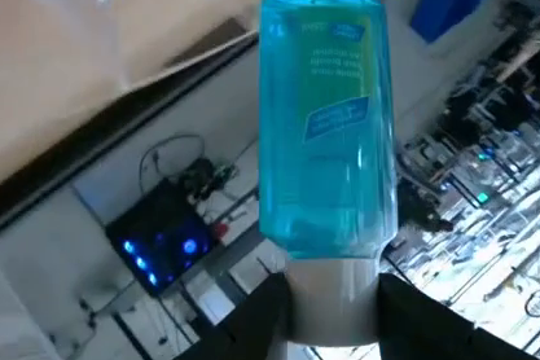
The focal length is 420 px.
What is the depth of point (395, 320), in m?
0.086
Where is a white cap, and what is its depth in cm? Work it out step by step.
Location: (334, 282)
Edge pixels: (332, 259), (332, 346)
Apparent size = 346 - 259 = 87 px
Physical size ≈ 1.9 cm
Depth = focal length * physical size / apparent size = 420 * 1.9 / 87 = 9.2 cm
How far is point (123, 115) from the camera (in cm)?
28.2
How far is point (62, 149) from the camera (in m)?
0.273
